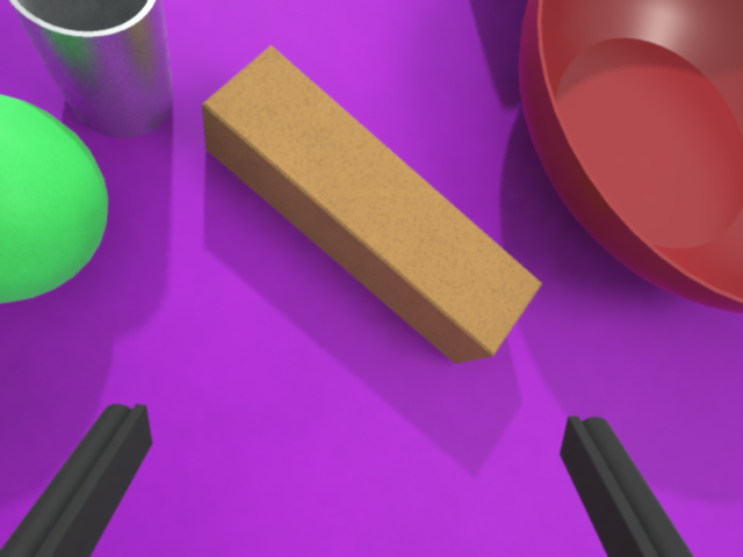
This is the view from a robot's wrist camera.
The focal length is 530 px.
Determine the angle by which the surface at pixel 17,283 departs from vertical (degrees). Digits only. 14
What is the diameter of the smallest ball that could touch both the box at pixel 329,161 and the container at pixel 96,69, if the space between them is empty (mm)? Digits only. 17
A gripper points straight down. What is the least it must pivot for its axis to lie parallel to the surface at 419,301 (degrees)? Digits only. 1
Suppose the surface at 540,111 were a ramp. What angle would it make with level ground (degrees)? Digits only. 82
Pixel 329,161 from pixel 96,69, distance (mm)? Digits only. 70
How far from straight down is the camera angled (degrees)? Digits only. 20
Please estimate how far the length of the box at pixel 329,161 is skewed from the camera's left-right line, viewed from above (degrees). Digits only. 39
